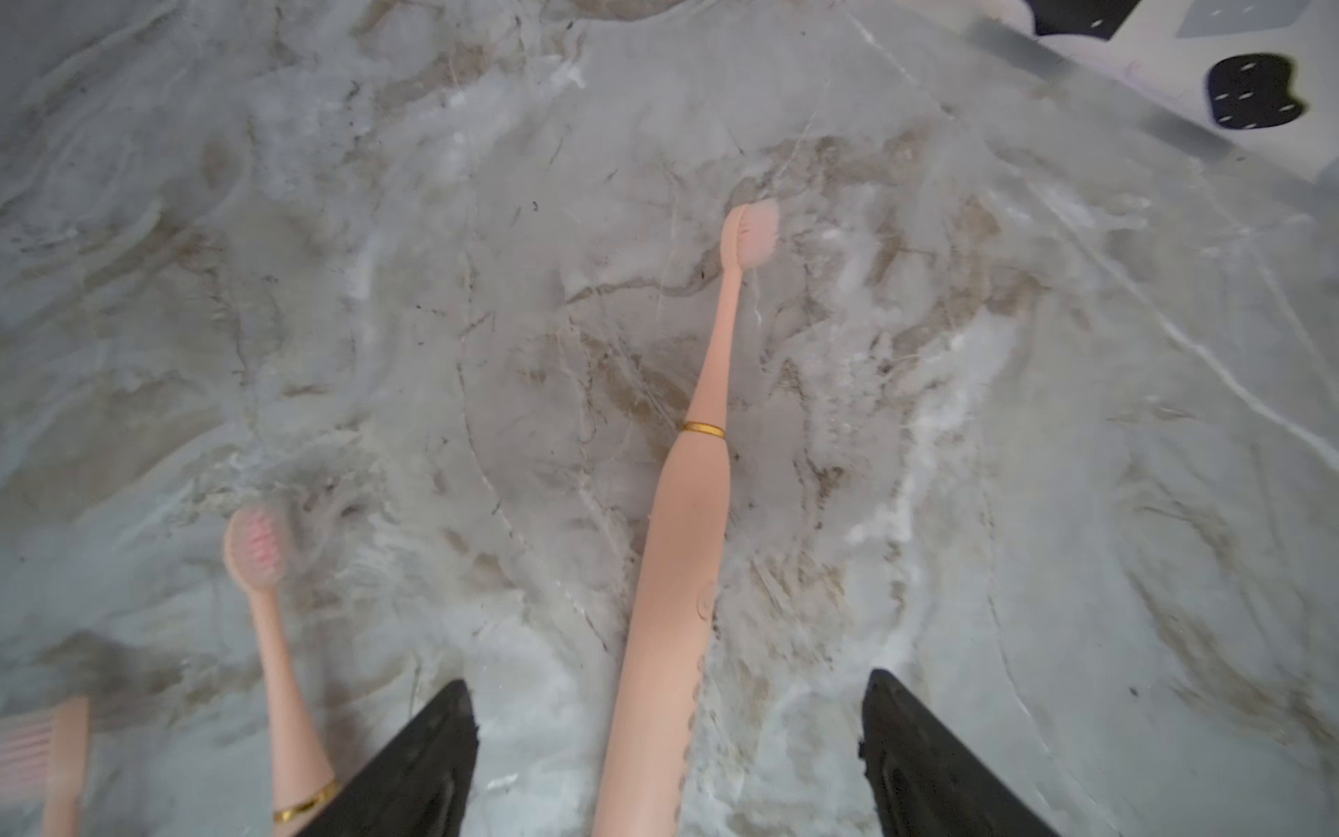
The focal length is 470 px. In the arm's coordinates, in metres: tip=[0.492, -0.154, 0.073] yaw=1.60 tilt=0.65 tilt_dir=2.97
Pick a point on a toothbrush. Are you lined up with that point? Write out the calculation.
Toothbrush: pixel (689, 522)
Where the gripper would land, going straight down: (640, 647)
Error right in the image ≈ 0.014 m
Error up in the image ≈ 0.033 m
Image right, in the arm's axes = (cos(yaw), sin(yaw)) = (cos(1.60), sin(1.60)) = (-0.029, 1.000)
Image up, in the arm's axes = (-sin(yaw), cos(yaw)) = (-1.000, -0.029)
Move = error right × image right + error up × image up = 0.014 × (-0.029, 1.000) + 0.033 × (-1.000, -0.029) = (-0.033, 0.013) m
New position = tip + move = (0.492, -0.154) + (-0.033, 0.013) = (0.459, -0.141) m
Distance to move = √((-0.033)² + 0.013²) = 0.035 m
Lined up (within 0.02 m)? 0.035 ≥ 0.02, so no
